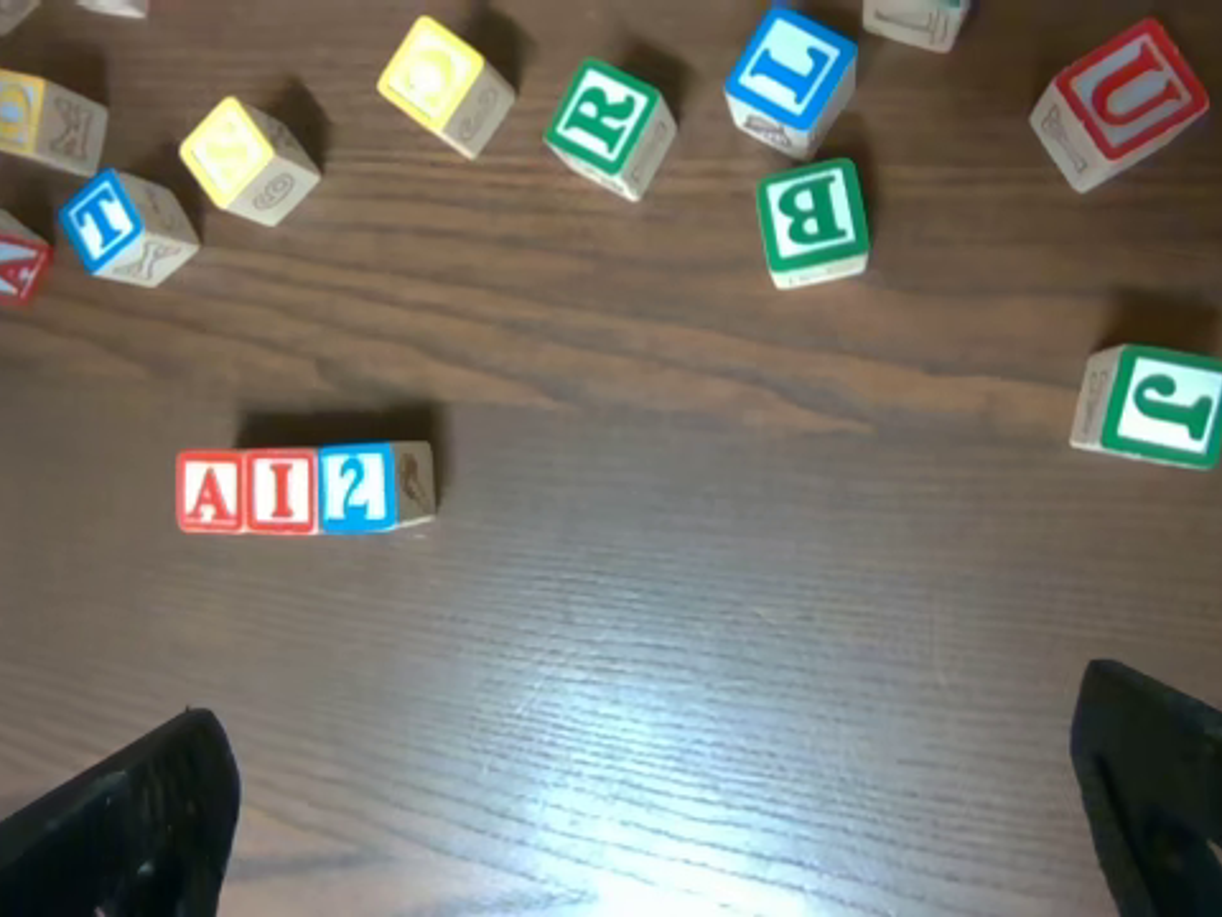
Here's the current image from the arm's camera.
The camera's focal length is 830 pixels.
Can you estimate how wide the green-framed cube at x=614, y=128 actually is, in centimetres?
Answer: 3.7
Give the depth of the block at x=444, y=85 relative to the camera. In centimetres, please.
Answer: 27.4
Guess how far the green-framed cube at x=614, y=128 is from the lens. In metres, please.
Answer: 0.261
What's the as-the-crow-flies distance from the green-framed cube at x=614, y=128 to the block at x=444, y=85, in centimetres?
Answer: 6.2
